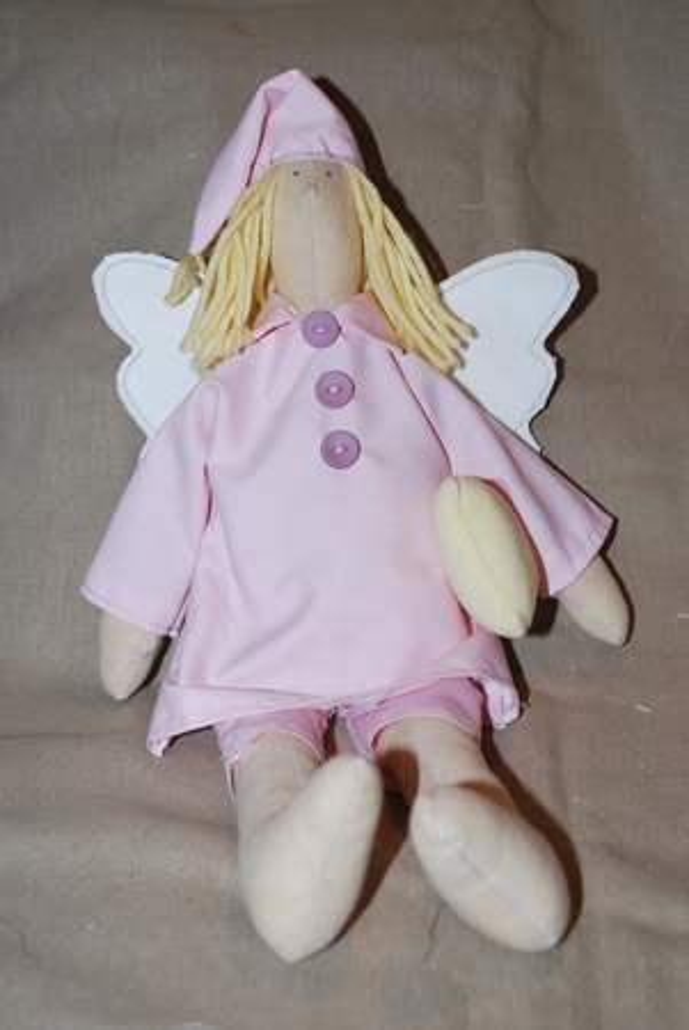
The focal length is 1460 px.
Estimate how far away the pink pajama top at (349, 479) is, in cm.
64.0
